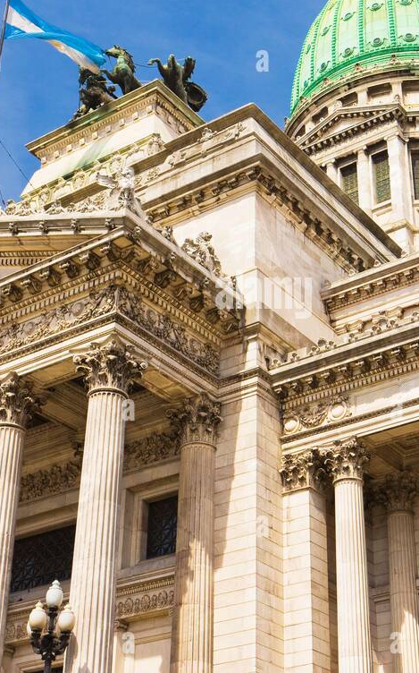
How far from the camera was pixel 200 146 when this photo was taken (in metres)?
33.6

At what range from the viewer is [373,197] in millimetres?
54639

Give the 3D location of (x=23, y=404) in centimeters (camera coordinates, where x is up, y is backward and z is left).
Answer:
(-152, -2664, 419)

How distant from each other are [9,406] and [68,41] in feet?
65.5

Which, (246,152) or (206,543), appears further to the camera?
(246,152)

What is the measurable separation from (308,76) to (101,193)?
2927 centimetres

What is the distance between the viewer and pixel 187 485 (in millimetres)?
26567

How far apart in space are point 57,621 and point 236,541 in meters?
5.67

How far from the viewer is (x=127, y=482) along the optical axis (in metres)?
29.2

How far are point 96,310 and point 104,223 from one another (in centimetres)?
196

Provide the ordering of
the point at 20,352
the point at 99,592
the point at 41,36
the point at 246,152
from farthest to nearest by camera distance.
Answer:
the point at 41,36 → the point at 246,152 → the point at 20,352 → the point at 99,592

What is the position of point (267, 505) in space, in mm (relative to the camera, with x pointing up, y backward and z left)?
(-3836, -26624, -1324)

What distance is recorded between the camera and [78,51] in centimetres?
4289

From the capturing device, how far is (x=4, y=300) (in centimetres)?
2729

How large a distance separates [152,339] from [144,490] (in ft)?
15.7

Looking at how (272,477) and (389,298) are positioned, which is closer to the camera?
(272,477)

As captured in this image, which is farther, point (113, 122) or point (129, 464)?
point (113, 122)

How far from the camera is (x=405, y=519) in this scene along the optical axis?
2802 centimetres

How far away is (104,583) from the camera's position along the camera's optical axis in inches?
895

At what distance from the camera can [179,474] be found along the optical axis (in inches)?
1109

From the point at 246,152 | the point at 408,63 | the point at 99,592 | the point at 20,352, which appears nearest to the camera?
the point at 99,592

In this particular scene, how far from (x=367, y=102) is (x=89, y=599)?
3939 centimetres

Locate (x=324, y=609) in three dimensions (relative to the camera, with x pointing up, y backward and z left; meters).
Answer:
(-6.06, -25.97, -2.57)
